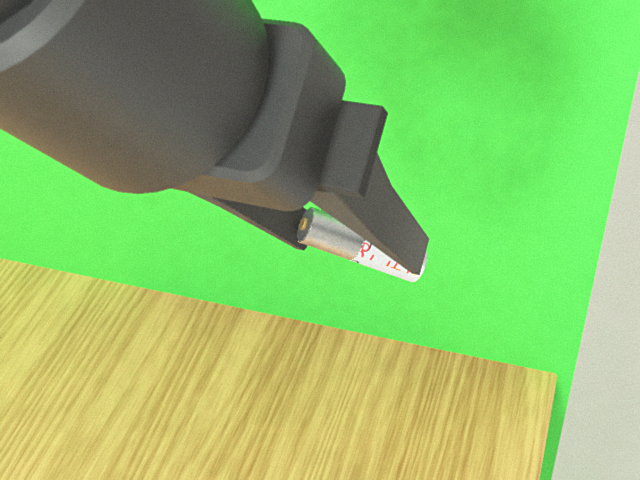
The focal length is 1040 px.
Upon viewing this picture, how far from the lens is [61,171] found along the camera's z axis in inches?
27.42

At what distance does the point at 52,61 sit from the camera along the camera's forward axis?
0.613 ft

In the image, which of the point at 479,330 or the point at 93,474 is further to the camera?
the point at 479,330

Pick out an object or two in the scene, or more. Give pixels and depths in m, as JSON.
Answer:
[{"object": "battery", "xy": [347, 244], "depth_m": 0.388}]

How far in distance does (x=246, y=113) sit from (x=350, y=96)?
0.35 m

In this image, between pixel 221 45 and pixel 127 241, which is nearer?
pixel 221 45

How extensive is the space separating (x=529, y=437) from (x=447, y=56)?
0.803 feet

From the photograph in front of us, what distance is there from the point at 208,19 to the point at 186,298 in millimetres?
536

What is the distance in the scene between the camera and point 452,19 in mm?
538

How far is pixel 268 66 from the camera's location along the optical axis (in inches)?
9.73

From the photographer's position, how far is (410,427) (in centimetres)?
64.8

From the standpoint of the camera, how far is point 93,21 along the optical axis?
18.6 centimetres

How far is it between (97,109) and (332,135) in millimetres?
79

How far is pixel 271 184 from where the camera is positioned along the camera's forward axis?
24.6 centimetres

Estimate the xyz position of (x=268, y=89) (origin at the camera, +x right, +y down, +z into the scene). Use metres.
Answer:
(-0.012, -0.036, 0.245)

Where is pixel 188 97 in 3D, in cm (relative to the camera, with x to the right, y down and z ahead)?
(-2.8, -3.0, 21.8)

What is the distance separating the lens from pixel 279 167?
0.796 ft

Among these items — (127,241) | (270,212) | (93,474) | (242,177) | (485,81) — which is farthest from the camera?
(127,241)
